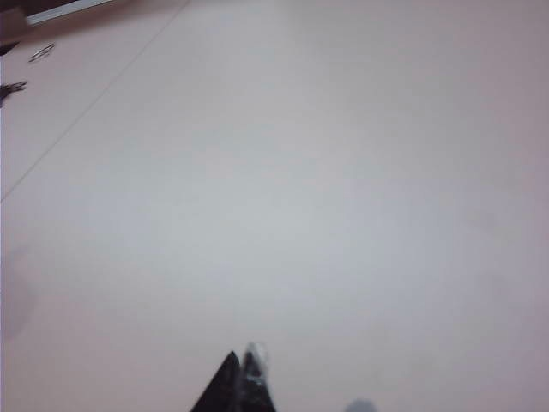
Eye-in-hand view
Give me the depth of the spot at (377, 313). Roughly is fine. Spell it out.
Nineteen centimetres
how far apart the spot at (190, 189) and the spot at (304, 315)
Roughly is fine. Spell it out.
Fifteen centimetres
From the camera's point of view, is the spot at (331, 106) or the spot at (304, 315) farther away?
The spot at (331, 106)
What's the distance to the spot at (190, 189) from the camera position? Roughly is fine. Spell it out.
Thirty-one centimetres
